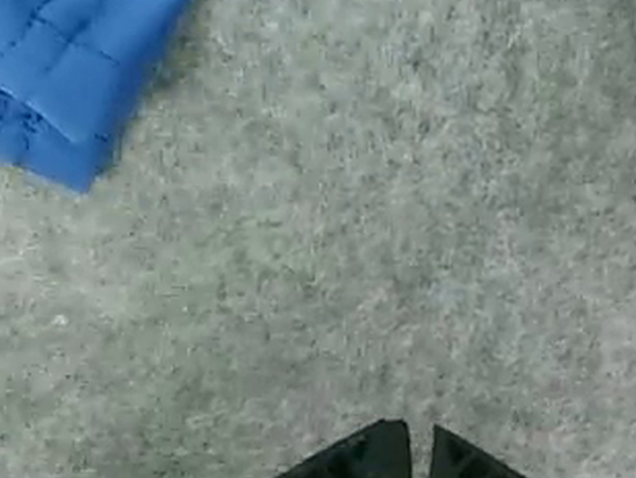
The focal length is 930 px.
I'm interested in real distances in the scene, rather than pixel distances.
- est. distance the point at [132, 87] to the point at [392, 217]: 5.6 centimeters.
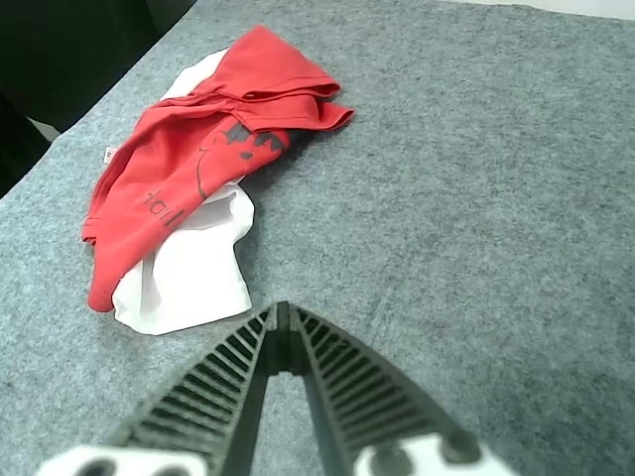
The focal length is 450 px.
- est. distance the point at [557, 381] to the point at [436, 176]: 16.8 centimeters.
